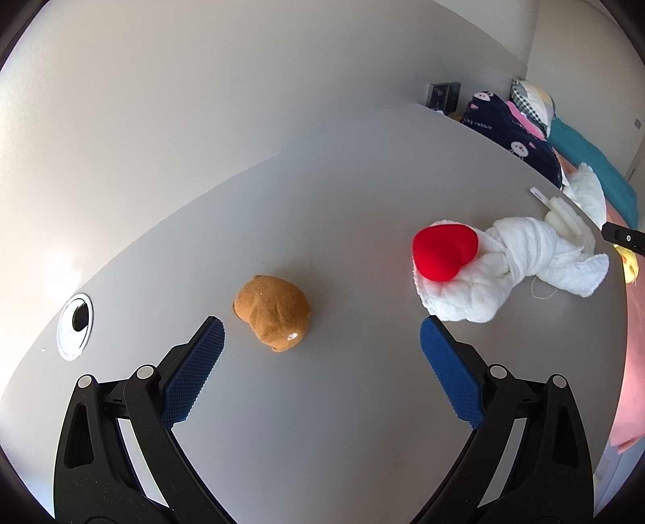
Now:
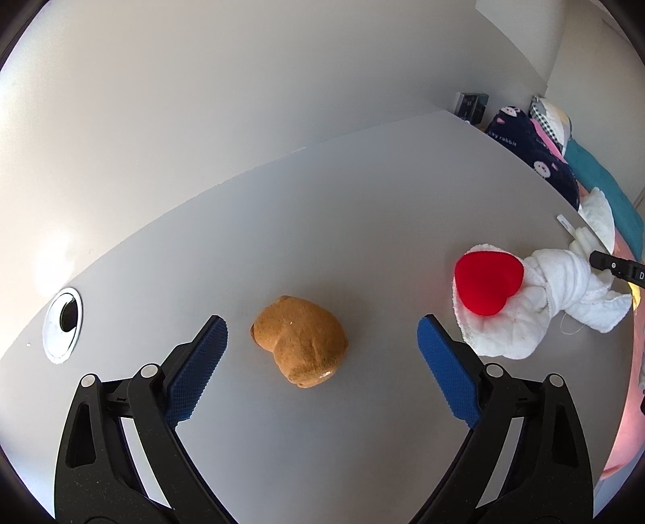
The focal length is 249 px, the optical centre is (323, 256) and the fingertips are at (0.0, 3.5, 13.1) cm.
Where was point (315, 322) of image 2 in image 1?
[279, 291]
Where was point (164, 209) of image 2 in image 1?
[161, 216]
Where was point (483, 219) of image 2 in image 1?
[449, 199]
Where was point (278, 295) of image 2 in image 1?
[253, 275]
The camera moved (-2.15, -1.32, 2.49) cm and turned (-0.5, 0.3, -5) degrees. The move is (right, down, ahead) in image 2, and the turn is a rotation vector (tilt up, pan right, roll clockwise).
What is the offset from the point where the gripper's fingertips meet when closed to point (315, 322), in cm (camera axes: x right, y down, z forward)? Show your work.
Match in image 1: (279, 291)
Lens distortion: small
Corrected for the turn = (279, 291) rotated by (0.5, -0.3, 5) degrees = (275, 285)
Parallax in x = 275 − 315 = -40 px
Pixels from centre = 275 − 323 = -48 px
Depth = (focal length × move right − pixels from centre × move ahead) / parallax = (249 × (-2.15) − (-48) × 2.49) / (-40) = (-535.35 − (-119.52)) / (-40) = -415.83 / (-40) = 10.4 cm
Right of the camera = (x − centre x) × depth / focal length = (315 − 323) × 10.4 / 249 = -0.3 cm
Down from the camera = (y − centre y) × depth / focal length = (322 − 256) × 10.4 / 249 = 2.8 cm
Offset = (right, down, depth) − fingertips = (-0.3, 2.8, 10.4) − (0.0, 3.5, 13.1) = (-0.3, -0.7, -2.7) cm
Between the fingers? maybe
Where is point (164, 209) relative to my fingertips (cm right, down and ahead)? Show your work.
Match in image 1: (161, 216)
Lens distortion: too large to triangulate
Depth by eye ≈ 16.8 cm
Right of the camera ≈ -12.8 cm
Down from the camera ≈ -3.8 cm
Offset = (right, down, depth) − fingertips = (-12.8, -3.8, 16.8) − (0.0, 3.5, 13.1) = (-12.8, -7.3, 3.7) cm
Between the fingers? no
